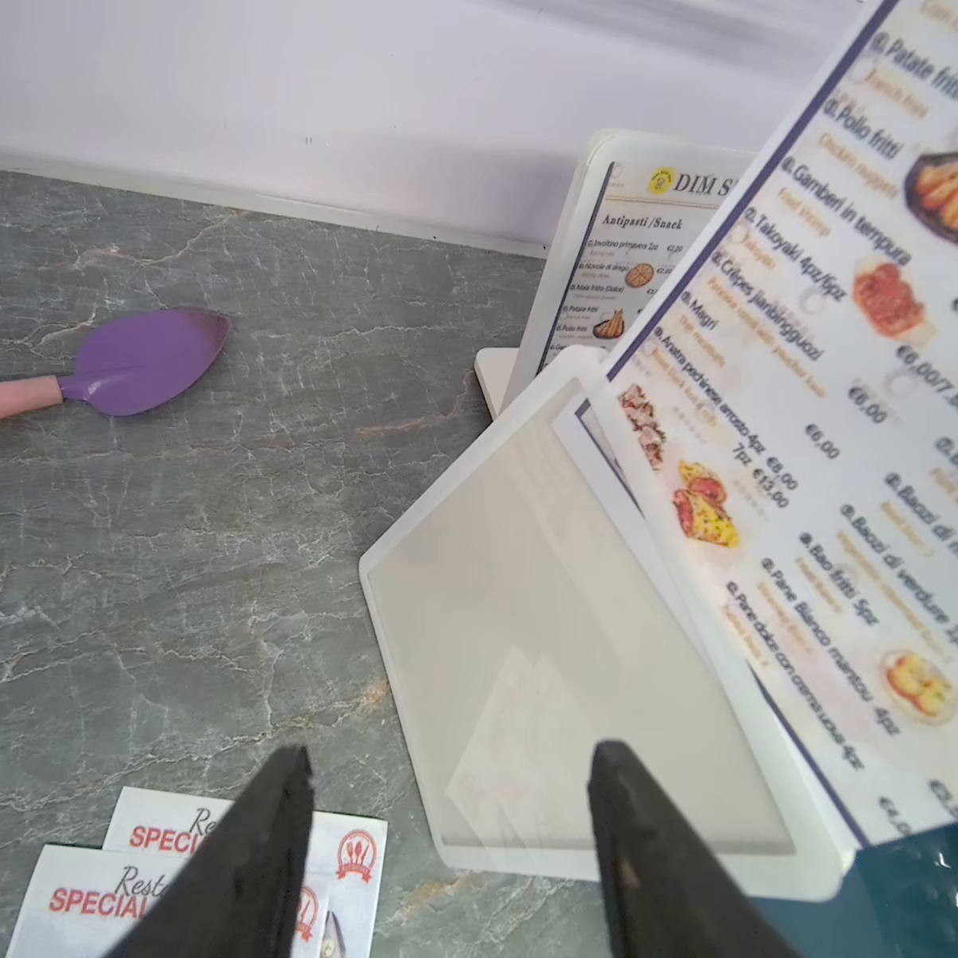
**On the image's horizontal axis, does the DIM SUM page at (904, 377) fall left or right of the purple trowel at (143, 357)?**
right

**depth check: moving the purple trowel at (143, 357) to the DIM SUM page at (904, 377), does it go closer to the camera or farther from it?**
closer

